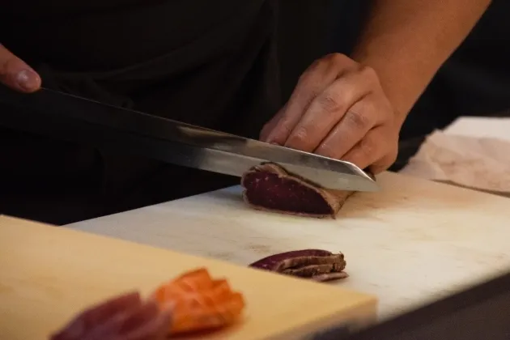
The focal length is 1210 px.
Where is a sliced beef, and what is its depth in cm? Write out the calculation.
Pixel: (290, 193)
Opposite edges: (241, 181), (342, 205)
Size in pixels = √((342 - 241)² + (205 - 181)²) = 104 px
True size ≈ 7.5 cm
Distance from the camera = focal length · true size / size in pixels = 1210 · 7.5 / 104 = 87.3 cm
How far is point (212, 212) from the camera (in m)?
0.863
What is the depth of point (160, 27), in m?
0.955
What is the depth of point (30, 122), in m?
0.886
